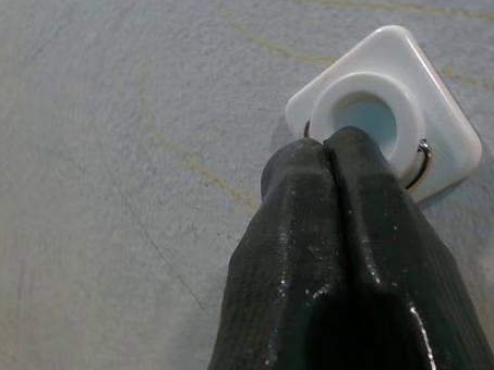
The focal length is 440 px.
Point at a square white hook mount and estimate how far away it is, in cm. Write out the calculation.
Pixel: (384, 89)
Opposite edges: (336, 61), (431, 194)
Size in pixels = sqrt((431 - 336)**2 + (194 - 61)**2) = 163 px
True size ~ 4.0 cm
Distance from the camera = focal length * true size / size in pixels = 440 * 4.0 / 163 = 10.8 cm
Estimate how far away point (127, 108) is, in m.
0.168
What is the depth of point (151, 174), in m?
0.159
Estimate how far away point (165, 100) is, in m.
0.155
